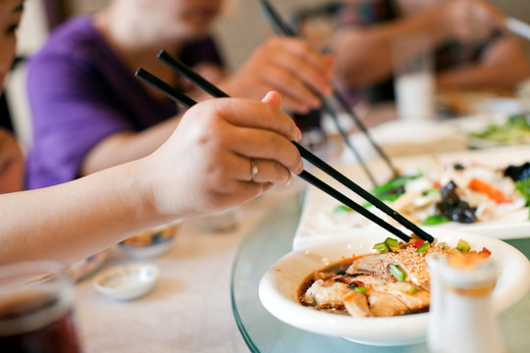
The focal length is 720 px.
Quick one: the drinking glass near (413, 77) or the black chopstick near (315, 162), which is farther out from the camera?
The drinking glass
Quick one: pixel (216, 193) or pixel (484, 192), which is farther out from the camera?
Pixel (484, 192)
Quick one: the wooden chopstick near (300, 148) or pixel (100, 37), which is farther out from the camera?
Pixel (100, 37)
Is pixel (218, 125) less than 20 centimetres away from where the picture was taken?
No
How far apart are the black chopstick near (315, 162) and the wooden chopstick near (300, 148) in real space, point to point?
1.4 centimetres
